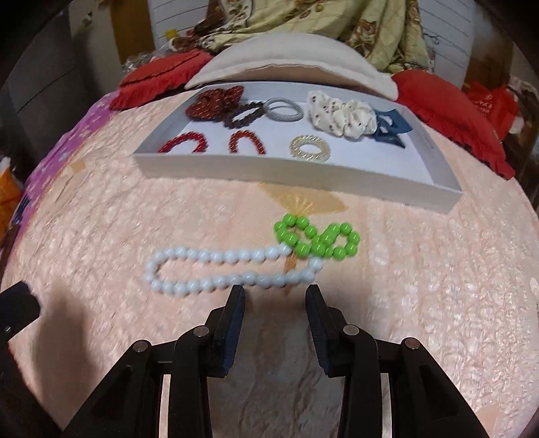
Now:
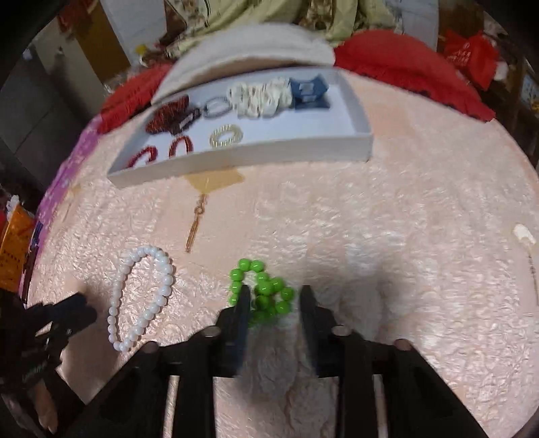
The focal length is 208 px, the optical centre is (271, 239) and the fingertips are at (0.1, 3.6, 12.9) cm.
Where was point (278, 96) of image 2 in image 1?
[367, 121]
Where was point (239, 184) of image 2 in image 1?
[341, 213]
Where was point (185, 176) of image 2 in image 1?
[258, 184]
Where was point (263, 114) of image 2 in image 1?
[348, 135]
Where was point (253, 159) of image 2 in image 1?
[352, 187]
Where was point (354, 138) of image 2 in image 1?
[448, 193]
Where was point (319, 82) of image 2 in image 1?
[400, 119]
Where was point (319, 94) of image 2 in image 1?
[401, 131]
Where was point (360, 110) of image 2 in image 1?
[444, 162]
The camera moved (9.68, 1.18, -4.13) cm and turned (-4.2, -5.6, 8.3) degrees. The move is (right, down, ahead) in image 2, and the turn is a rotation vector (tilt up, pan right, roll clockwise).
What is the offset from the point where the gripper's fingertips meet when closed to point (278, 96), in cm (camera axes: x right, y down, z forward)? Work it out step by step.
Same point in image 1: (367, 121)
Lens distortion: too large to triangulate
Depth by eye ≈ 21.3 cm
Right of the camera ≈ 0.9 cm
Down from the camera ≈ -17.7 cm
From the fingertips = (right, down, depth) - fingertips = (0.9, -17.7, 21.3) - (0.1, 3.6, 12.9) = (0.8, -21.3, 8.4) cm
If I closed now, would that point be between the fingertips? no
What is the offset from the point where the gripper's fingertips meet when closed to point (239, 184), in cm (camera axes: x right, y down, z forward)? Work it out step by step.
Same point in image 1: (341, 213)
Lens distortion: small
With the camera's turn undone = (341, 213) rotated by (4.2, 5.6, -8.3) degrees = (360, 184)
Disparity in x = 360 - 239 = 121 px
Pixels from centre = 360 - 271 = 89 px
Depth = (focal length × move right - pixels from centre × move ahead) / disparity = (208 × 9.68 - 89 × (-4.13)) / 121 = (2013.44 - (-367.57)) / 121 = 2381.01 / 121 = 19.7 cm
Right of the camera ≈ -3.2 cm
Down from the camera ≈ -5.4 cm
From the fingertips = (right, down, depth) - fingertips = (-3.2, -5.4, 19.7) - (0.1, 3.6, 12.9) = (-3.3, -9.0, 6.8) cm
If I closed now, would that point be between the fingertips? no
